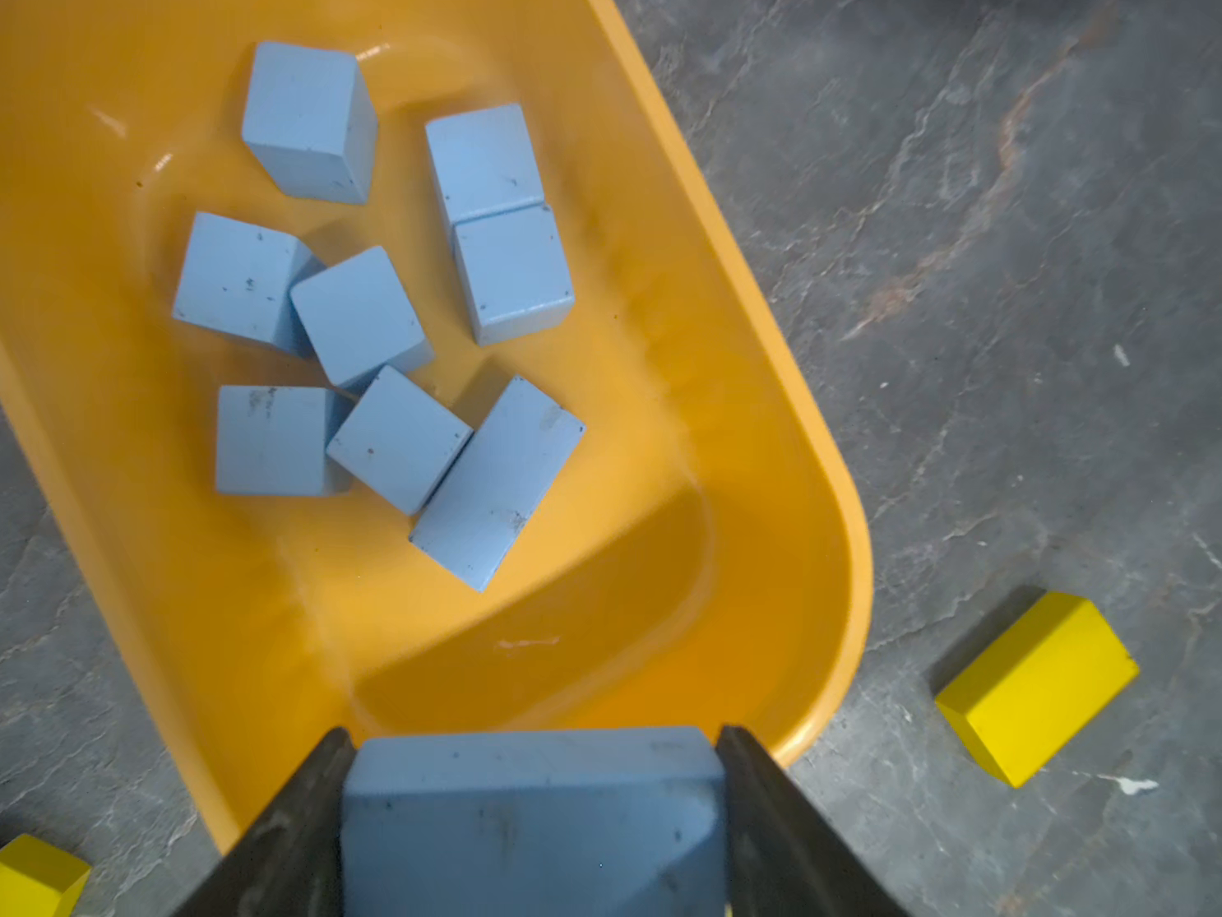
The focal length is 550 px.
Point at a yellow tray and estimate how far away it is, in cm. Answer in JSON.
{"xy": [801, 478], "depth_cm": 14.7}
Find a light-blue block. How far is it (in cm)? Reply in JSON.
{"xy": [532, 819], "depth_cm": 8.1}
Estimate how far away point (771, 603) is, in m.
0.164
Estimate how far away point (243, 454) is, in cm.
15.7
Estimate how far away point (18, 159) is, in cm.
15.0
